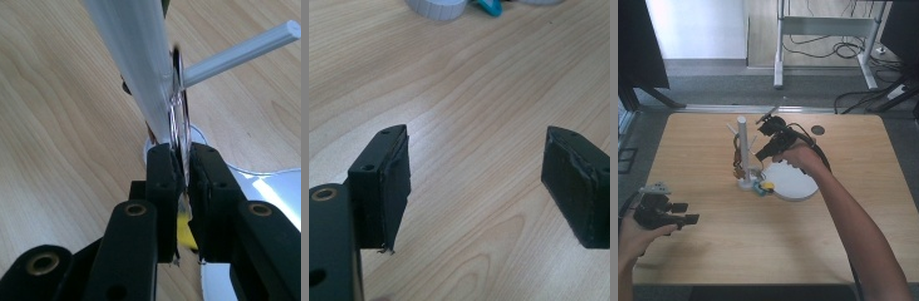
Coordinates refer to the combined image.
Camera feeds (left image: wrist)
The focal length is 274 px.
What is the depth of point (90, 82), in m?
0.288
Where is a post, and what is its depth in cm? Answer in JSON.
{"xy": [134, 57], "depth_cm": 8.0}
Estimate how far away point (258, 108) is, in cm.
25.1
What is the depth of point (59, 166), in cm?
27.1
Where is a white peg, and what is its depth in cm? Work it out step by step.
Position in the image: (242, 50)
Endpoints: (184, 78), (300, 27)
Span in the image = √((300 − 184)² + (78 − 27)²) = 127 px
True span ≈ 4.2 cm
Depth = focal length × true span ÷ span in the image = 274 × 4.2 ÷ 127 = 9.1 cm
